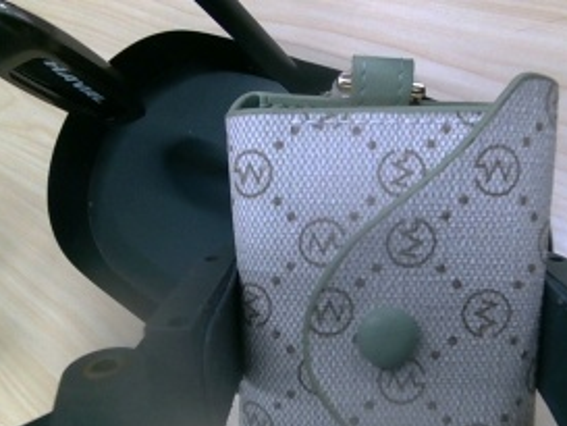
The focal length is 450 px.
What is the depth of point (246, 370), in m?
0.085
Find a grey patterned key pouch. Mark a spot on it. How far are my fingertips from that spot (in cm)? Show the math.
Where the fingertips would meet: pixel (373, 275), depth ≈ 11.2 cm
Grey patterned key pouch: pixel (395, 312), depth ≈ 7.6 cm
Forward = object depth - fingertip depth = 7.6 - 11.2 = -3.6 cm
Right of the fingertips ≈ 0.1 cm
Down from the fingertips ≈ 0.4 cm
Straight-line distance = sqrt(forward^2 + right^2 + down^2) = sqrt((-3.6)^2 + 0.1^2 + 0.4^2) = 3.6 cm
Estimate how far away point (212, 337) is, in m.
0.071
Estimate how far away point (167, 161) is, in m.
0.280
